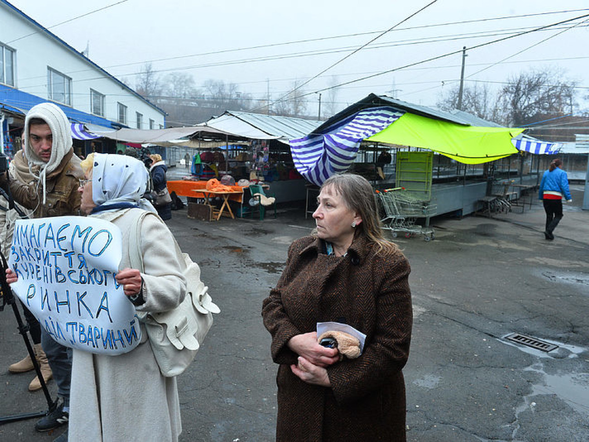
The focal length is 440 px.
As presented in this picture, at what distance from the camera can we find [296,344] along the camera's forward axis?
1933 mm

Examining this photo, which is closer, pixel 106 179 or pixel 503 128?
pixel 106 179

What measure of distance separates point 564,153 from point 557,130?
11276mm

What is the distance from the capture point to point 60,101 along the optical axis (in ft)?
74.1

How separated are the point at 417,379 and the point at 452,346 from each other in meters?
0.95

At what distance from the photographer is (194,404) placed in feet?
11.5

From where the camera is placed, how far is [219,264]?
8016mm

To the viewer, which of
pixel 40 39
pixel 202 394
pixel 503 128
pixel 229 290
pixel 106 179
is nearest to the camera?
pixel 106 179

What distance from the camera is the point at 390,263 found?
6.22 feet

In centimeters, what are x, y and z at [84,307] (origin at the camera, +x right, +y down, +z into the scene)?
(-98, 40, 208)

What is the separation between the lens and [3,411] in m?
3.30

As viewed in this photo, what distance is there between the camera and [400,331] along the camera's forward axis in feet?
6.11

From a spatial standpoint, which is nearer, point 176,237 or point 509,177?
point 176,237

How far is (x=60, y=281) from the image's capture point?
211 centimetres

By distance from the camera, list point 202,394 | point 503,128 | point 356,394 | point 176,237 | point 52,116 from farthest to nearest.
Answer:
1. point 503,128
2. point 176,237
3. point 202,394
4. point 52,116
5. point 356,394

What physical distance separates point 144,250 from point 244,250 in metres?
7.04

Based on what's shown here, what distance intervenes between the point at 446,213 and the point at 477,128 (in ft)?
10.8

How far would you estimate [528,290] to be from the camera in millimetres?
6879

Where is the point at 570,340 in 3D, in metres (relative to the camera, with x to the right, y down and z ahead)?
(3.15, 1.36, 5.05)

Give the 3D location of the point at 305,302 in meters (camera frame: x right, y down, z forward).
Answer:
(0.05, 0.36, 1.96)

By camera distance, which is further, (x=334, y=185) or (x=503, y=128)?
(x=503, y=128)

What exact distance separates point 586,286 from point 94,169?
25.5 ft

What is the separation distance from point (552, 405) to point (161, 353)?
10.8 feet
